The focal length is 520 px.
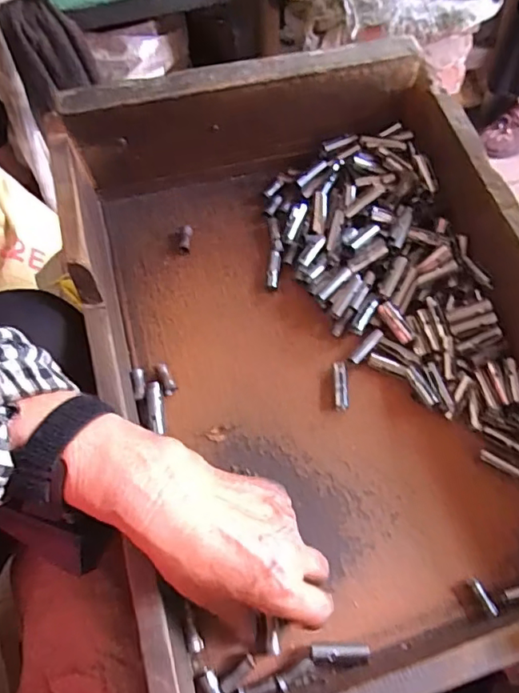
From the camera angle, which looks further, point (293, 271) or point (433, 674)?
point (293, 271)

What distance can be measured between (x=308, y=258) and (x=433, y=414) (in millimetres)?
168

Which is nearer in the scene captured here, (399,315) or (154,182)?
(399,315)

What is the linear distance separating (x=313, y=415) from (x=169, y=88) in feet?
0.912

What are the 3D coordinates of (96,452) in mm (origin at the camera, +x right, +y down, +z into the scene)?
(-90, 59, 301)

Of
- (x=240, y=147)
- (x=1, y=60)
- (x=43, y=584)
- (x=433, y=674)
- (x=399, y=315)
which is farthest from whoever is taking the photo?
(x=1, y=60)

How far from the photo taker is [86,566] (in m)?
0.333

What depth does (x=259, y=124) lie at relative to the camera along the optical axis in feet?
1.505

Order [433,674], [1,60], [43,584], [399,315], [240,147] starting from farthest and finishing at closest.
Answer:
[1,60]
[240,147]
[399,315]
[43,584]
[433,674]

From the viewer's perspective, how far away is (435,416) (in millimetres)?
397

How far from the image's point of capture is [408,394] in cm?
40.6

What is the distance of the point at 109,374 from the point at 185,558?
14.5cm

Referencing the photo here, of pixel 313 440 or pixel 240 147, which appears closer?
pixel 313 440

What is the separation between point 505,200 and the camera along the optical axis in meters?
0.390

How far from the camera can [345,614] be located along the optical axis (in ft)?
1.153

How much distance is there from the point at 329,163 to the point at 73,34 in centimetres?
51.6

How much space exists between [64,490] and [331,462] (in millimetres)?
191

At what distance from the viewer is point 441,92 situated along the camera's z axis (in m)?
0.441

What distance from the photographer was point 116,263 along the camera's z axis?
0.479 m

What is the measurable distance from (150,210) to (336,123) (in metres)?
0.192

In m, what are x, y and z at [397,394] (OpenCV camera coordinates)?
(0.110, 0.038, 0.409)

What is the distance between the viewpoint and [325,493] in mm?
385

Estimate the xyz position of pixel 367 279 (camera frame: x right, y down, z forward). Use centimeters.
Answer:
(9.2, -5.7, 43.5)
